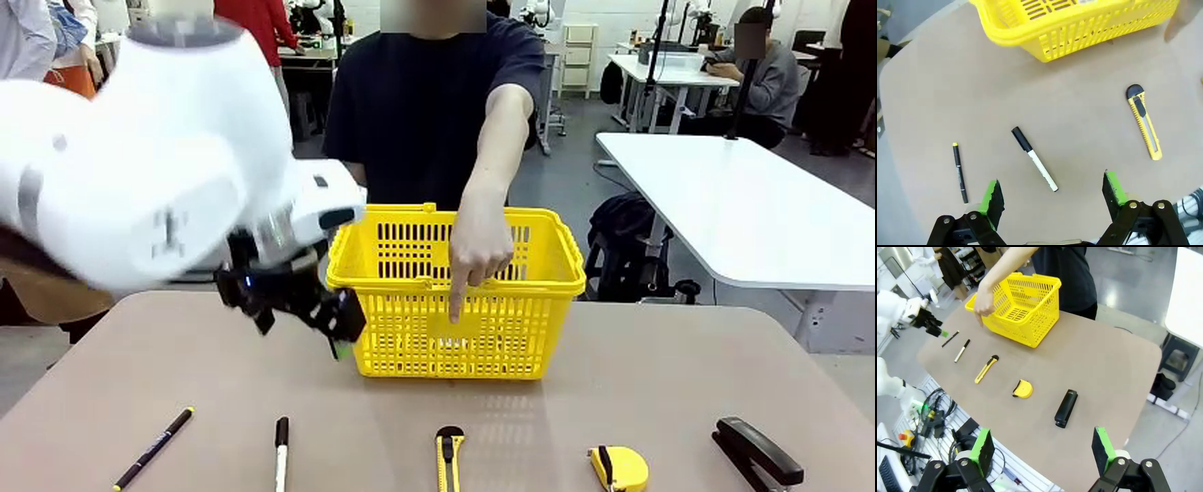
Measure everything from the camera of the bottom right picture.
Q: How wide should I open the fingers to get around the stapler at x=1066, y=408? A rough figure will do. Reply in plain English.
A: The stapler at x=1066, y=408: about 4 cm.
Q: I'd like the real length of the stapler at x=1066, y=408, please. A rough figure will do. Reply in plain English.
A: around 12 cm
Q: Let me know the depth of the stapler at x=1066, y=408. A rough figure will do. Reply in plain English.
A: I'd estimate 54 cm.
